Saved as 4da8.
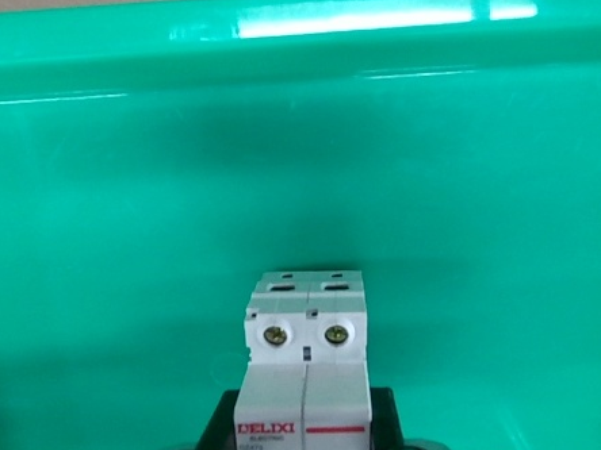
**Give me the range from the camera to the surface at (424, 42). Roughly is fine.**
158 mm

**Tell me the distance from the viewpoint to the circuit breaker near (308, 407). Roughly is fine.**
139 mm

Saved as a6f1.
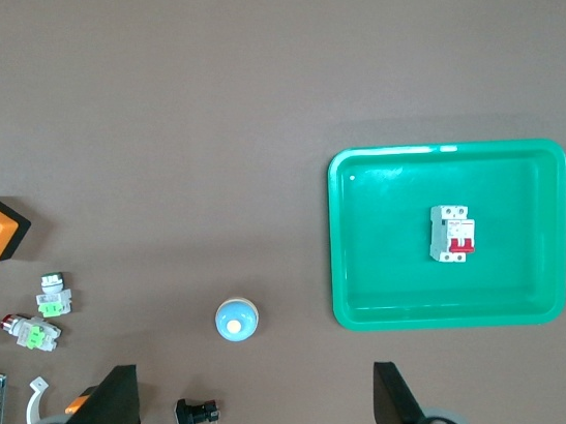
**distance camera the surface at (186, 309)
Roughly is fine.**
612 mm

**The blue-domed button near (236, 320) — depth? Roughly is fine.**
574 mm

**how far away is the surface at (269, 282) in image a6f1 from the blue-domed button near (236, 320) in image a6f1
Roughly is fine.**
75 mm

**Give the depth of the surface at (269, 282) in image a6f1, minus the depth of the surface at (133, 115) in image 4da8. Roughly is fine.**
421 mm

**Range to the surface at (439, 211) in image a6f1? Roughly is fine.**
564 mm

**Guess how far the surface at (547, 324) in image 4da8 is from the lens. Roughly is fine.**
198 mm

